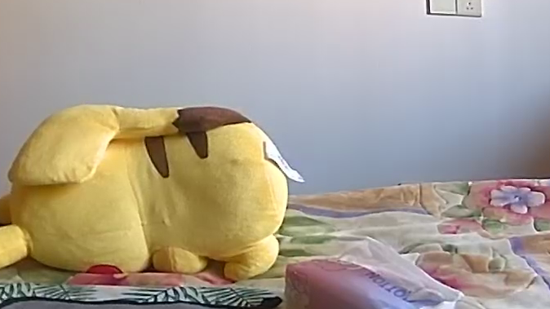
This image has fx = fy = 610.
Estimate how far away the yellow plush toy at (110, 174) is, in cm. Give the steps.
Physical span ≈ 20.9 cm
Edge pixels: (110, 106), (111, 264)
Span in pixels = √((111 - 110)² + (264 - 106)²) = 158 px
Distance = focal length · physical span / span in pixels = 610 · 20.9 / 158 = 80.7 cm
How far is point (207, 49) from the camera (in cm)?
169.3
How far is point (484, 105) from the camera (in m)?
1.610
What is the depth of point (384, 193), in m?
1.000
